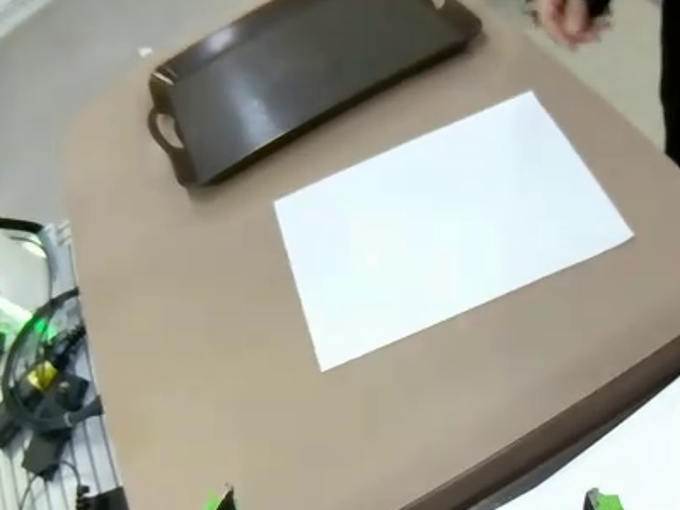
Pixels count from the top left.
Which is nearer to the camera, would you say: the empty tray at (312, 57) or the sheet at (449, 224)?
the sheet
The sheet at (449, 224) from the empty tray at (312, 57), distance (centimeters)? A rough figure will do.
around 33 centimeters
